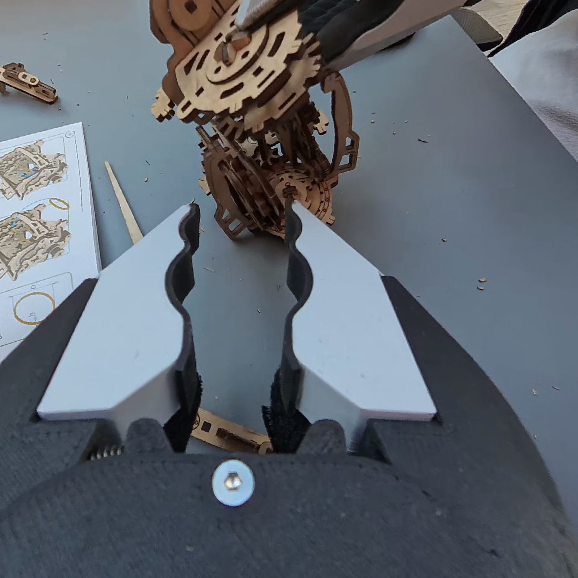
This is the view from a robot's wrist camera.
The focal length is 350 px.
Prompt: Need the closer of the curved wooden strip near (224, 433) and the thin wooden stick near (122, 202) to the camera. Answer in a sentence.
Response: The curved wooden strip is in front.

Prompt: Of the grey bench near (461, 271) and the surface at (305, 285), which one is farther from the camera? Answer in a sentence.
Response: The grey bench near (461, 271), it's more distant.

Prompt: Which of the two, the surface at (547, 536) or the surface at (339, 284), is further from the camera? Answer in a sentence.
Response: The surface at (339, 284) is more distant.

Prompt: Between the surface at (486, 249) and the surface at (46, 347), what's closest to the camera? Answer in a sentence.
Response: The surface at (46, 347) is the nearer one.

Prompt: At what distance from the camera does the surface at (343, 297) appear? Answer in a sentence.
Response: The surface at (343, 297) sits about 0.091 meters away.

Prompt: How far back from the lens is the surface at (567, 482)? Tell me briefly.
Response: Close to 0.159 meters.

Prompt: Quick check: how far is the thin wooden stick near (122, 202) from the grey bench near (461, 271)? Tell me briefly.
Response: About 0.185 meters.

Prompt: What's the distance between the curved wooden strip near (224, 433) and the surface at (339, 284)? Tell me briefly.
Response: Somewhere around 0.086 meters.

